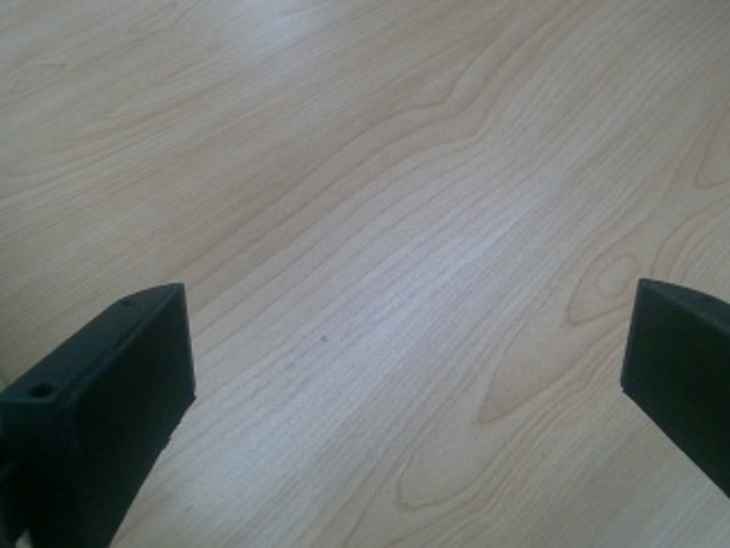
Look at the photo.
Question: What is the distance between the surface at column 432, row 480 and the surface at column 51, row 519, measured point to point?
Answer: 14.4 cm

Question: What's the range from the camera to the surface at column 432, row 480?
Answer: 18.1 cm

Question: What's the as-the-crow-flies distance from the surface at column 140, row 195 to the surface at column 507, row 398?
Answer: 18.8 cm

